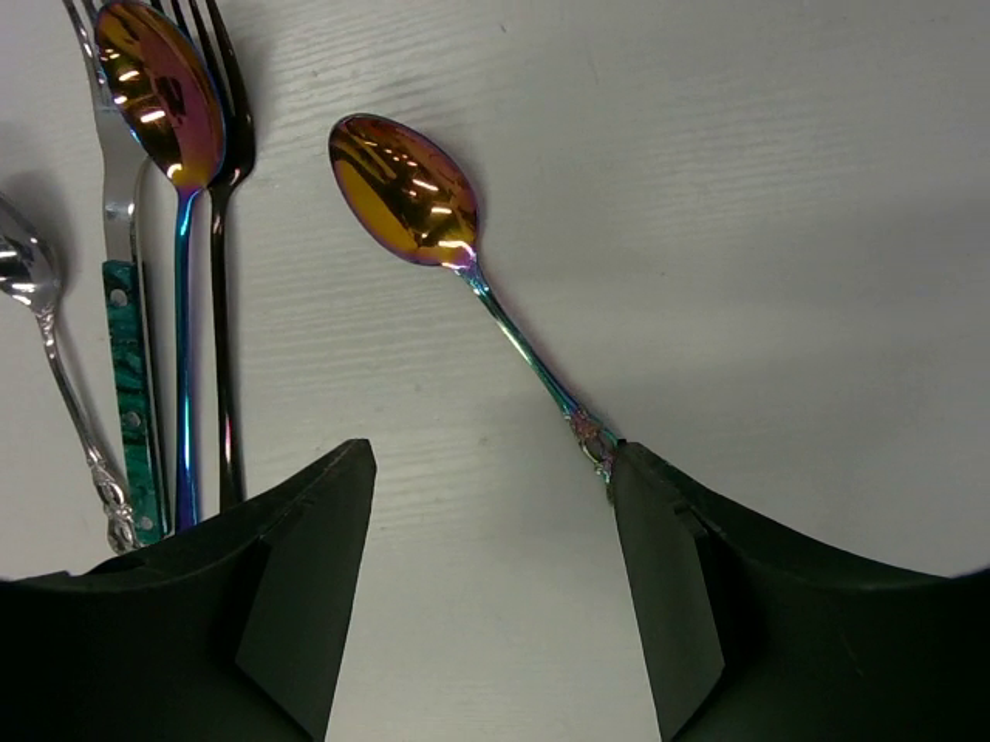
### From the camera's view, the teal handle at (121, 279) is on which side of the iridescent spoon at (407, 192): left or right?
Left

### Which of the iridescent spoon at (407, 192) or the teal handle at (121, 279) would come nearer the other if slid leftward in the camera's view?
The iridescent spoon

